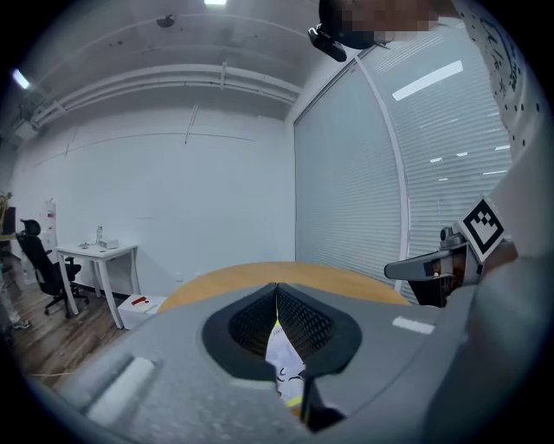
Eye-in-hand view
Question: Compute the depth of the point at <247, 140> in camera coordinates.
A. 0.93 metres
B. 2.83 metres
C. 0.54 metres
D. 1.63 metres
Answer: D

Question: Quick one: depth of the point at <235, 210>?
A. 1.55 metres
B. 3.30 metres
Answer: A

Question: How far away does the point at <305, 173> sit from the point where this was shot?
A. 0.76 metres
B. 2.34 metres
C. 1.34 metres
Answer: C

Question: What's the camera depth reading for the point at <164, 146>?
A. 5.38 metres
B. 1.20 metres
C. 3.26 metres
D. 1.98 metres
Answer: B

Question: What distance separates the point at <247, 140> from the point at <205, 133>?
A. 0.07 metres
B. 0.57 metres
C. 0.15 metres
D. 0.29 metres
Answer: B

Question: Camera distance of the point at <205, 133>?
A. 1.41 metres
B. 0.56 metres
C. 2.25 metres
D. 0.89 metres
Answer: A

Question: Tell me the distance between the point at <164, 146> and the point at <216, 250>.
A. 1.49 metres
B. 0.60 metres
C. 0.95 metres
D. 2.34 metres
Answer: A

